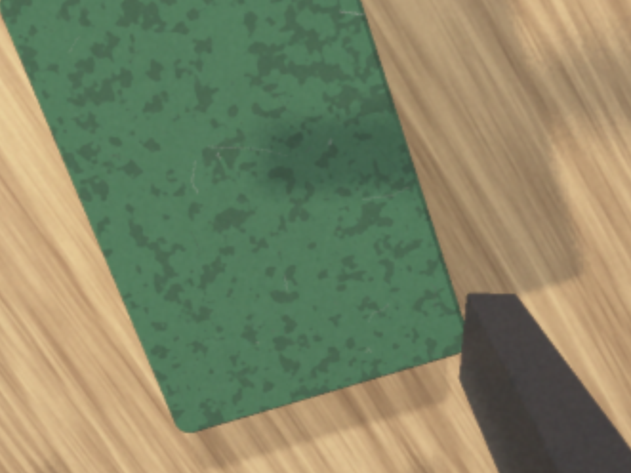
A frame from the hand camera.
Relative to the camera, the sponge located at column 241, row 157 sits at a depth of 201 millimeters.
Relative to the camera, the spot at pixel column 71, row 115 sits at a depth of 196 millimeters.
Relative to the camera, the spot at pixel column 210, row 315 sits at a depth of 214 millimeters.
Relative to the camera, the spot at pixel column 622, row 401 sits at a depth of 270 millimeters.
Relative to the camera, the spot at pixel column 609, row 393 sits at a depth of 269 millimeters.
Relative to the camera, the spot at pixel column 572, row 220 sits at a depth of 250 millimeters.
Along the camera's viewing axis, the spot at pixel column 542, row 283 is 256 millimeters out.
